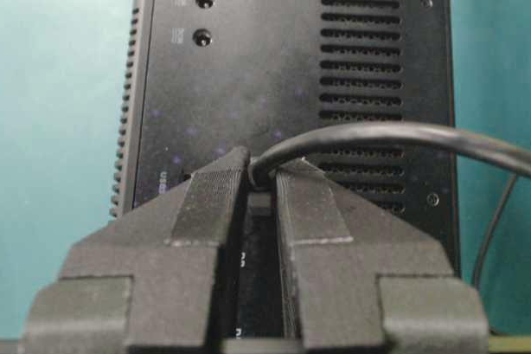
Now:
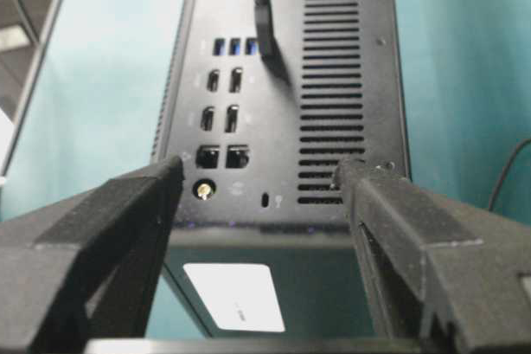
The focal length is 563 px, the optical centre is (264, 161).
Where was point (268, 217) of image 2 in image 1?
out of view
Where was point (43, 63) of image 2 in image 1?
out of view
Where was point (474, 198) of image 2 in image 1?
[462, 219]
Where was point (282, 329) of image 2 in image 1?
out of view
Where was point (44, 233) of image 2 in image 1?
on the gripper
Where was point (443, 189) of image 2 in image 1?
hidden
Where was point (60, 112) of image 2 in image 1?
out of view
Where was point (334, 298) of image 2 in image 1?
out of view
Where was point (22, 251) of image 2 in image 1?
on the gripper
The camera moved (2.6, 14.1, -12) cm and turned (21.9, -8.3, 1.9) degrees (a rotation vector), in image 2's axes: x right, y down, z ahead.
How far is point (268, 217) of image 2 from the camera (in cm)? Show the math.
Same point in image 1: out of view, so can't triangulate
Estimated depth: about 23.8 cm
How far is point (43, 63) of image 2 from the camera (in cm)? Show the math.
Same point in image 1: out of view, so can't triangulate
Estimated depth: about 56.7 cm
